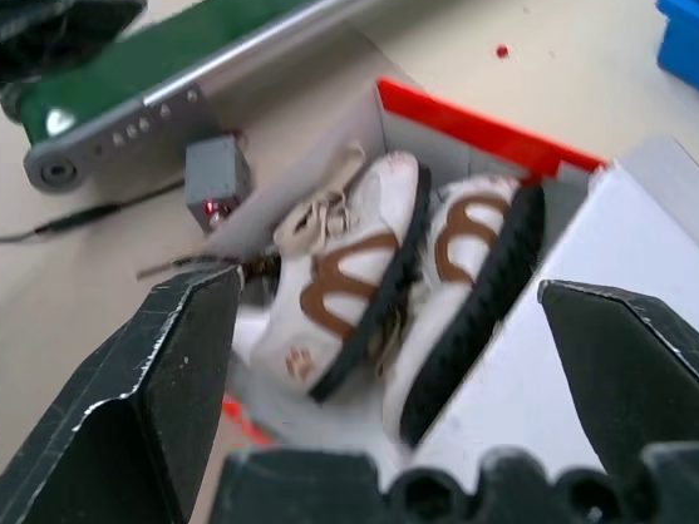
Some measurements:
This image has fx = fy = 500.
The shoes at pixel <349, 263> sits 25.7 cm from the camera.
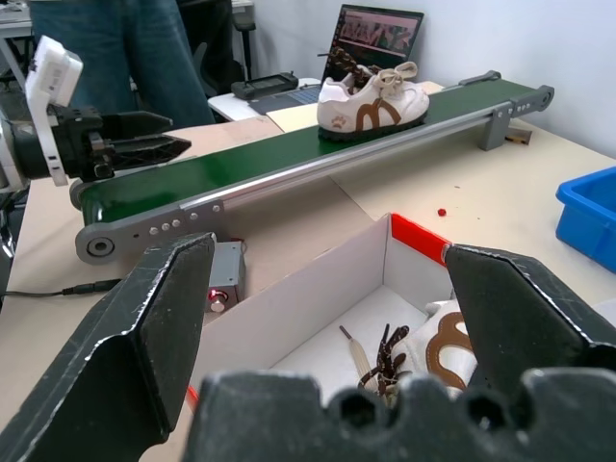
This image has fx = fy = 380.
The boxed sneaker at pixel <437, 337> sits 24.4 cm from the camera.
